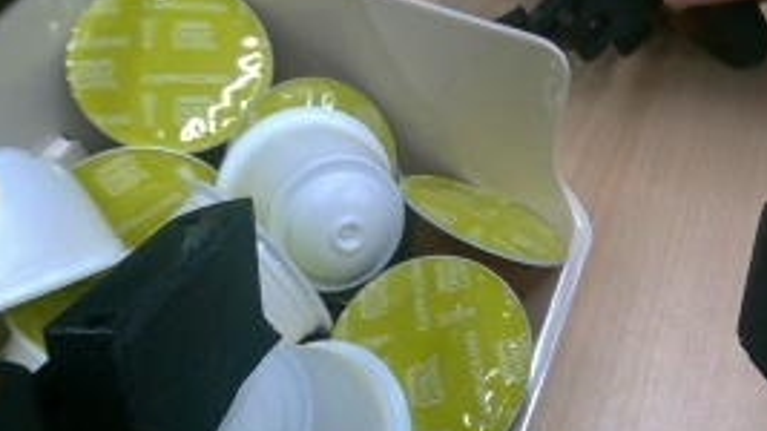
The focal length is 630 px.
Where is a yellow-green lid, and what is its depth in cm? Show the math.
Position in the image: (168, 58)
Edge pixels: (67, 63), (271, 63)
Apparent size = 271 - 67 = 204 px
Real size ≈ 5.3 cm
Depth = focal length · real size / apparent size = 630 · 5.3 / 204 = 16.4 cm
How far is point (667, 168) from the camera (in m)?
0.279
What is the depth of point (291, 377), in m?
0.107
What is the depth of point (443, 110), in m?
0.187
